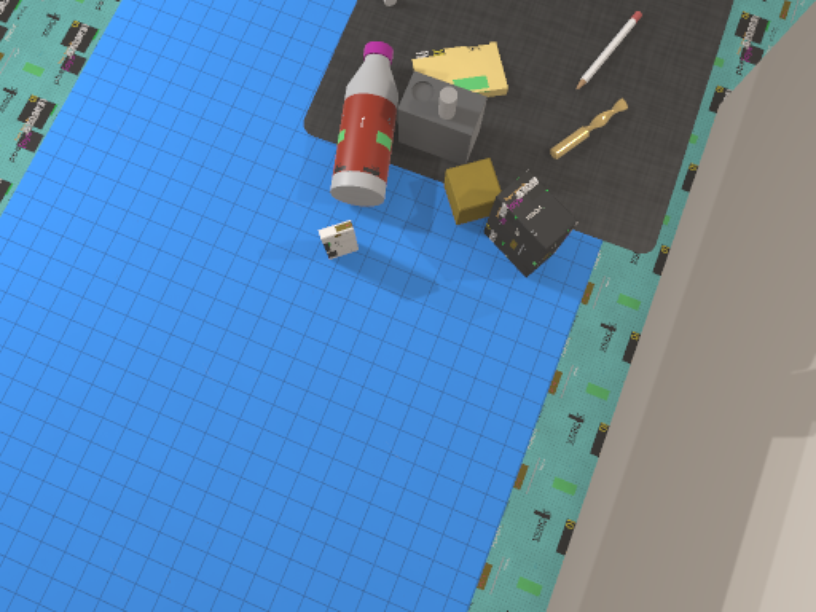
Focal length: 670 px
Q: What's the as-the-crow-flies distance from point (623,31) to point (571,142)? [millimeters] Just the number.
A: 146
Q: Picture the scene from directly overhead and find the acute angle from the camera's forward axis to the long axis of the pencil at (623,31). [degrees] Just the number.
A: 38
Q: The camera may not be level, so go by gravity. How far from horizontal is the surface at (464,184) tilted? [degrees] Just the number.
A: 0
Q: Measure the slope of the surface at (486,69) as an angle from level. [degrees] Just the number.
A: 12
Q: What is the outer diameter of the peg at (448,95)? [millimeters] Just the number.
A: 16
